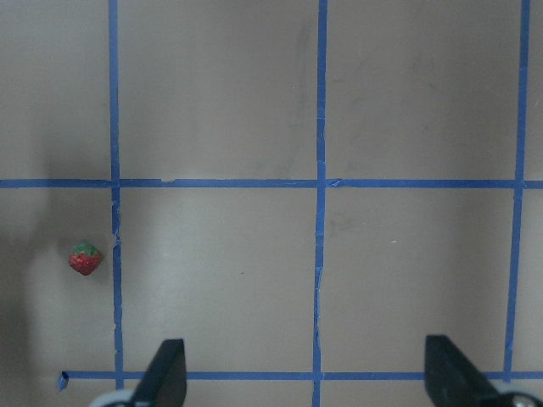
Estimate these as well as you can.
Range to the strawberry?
About 44.3 cm from the camera.
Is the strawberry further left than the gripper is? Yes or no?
yes
